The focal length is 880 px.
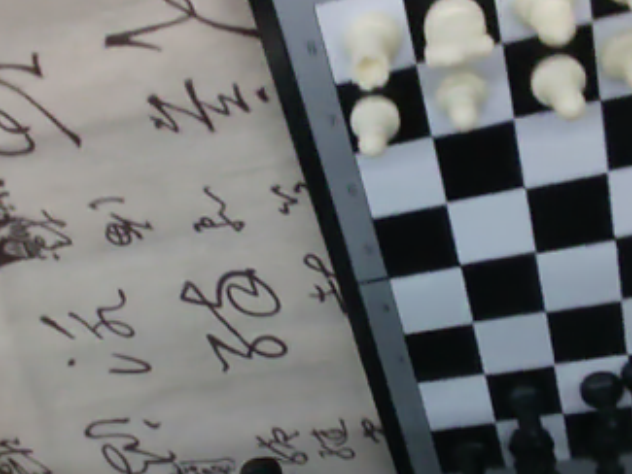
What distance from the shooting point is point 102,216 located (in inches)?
11.32

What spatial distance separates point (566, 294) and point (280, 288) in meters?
0.09

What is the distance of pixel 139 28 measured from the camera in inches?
9.85

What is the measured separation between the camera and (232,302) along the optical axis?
0.996 ft

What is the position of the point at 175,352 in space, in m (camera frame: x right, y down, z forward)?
(-0.051, 0.042, 0.318)

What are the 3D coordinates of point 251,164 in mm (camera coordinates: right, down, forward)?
(-20, -23, 271)

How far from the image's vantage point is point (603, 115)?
0.795ft

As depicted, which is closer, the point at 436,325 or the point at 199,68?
the point at 199,68

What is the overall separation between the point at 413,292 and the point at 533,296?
1.46 inches

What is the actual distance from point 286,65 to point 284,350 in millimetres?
113

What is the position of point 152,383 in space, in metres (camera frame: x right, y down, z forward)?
(-0.061, 0.055, 0.327)

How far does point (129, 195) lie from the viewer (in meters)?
0.28

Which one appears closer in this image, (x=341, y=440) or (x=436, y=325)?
(x=436, y=325)

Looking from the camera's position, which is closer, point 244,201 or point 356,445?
point 244,201

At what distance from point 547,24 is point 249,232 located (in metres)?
0.12

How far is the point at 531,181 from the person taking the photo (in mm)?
255

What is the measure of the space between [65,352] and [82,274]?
3.8 centimetres

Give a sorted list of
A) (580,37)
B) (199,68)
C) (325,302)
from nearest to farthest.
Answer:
1. (580,37)
2. (199,68)
3. (325,302)

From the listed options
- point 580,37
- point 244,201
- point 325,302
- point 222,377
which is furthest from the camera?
point 222,377

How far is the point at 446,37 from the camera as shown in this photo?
21.5 cm

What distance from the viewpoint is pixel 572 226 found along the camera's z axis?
26.2 cm

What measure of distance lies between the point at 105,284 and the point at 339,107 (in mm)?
111

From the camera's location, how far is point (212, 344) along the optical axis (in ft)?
1.03
